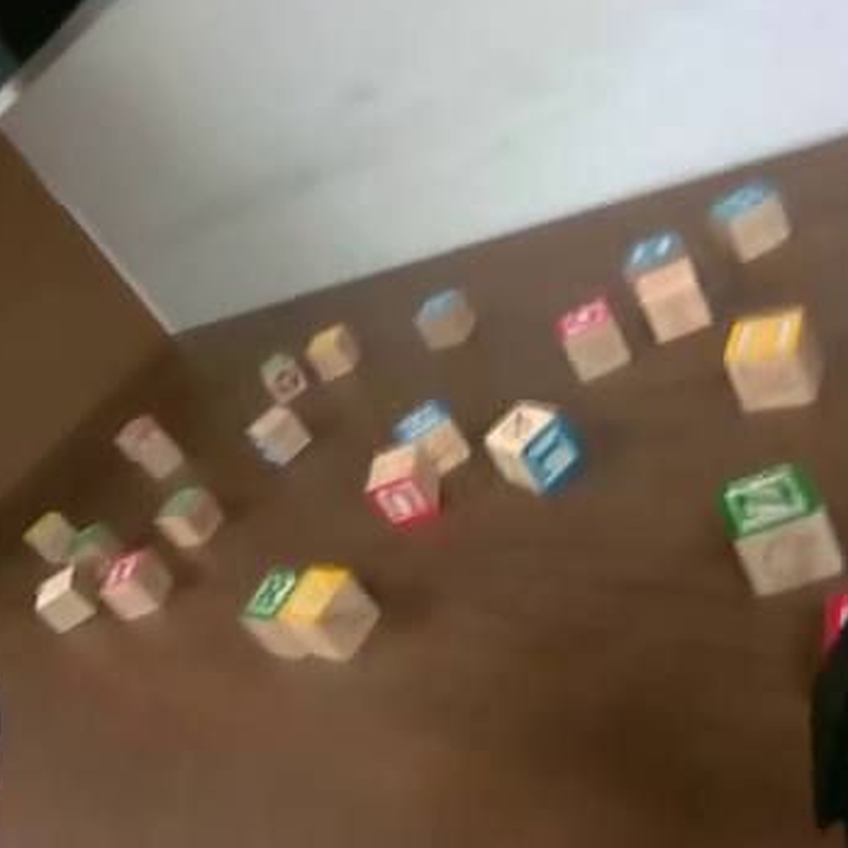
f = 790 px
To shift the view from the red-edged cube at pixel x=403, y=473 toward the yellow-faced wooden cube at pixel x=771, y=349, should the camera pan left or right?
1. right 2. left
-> 1
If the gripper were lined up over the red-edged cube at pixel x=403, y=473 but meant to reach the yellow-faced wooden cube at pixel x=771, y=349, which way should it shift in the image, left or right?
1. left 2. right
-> 2
